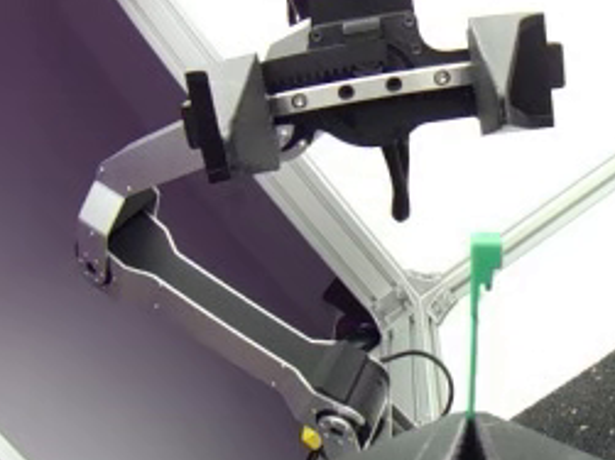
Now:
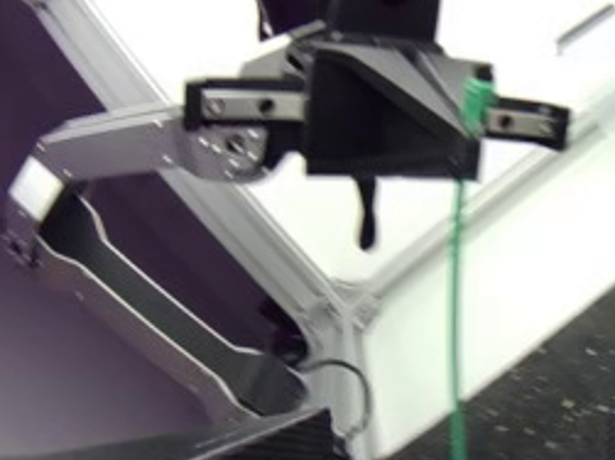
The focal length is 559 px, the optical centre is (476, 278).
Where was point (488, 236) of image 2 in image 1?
[568, 232]
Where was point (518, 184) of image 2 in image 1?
[600, 184]
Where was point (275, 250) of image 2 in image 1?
[354, 239]
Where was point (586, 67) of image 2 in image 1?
out of view
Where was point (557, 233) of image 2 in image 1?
out of view
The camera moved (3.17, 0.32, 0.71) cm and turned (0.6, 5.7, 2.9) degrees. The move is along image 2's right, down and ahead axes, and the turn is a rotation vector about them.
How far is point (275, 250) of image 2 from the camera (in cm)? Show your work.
In image 1: (354, 239)
Lens distortion: too large to triangulate
Estimated depth ≈ 77.5 cm
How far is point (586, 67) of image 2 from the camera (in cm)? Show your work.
In image 1: out of view, so can't triangulate
Estimated depth ≈ 55.9 cm
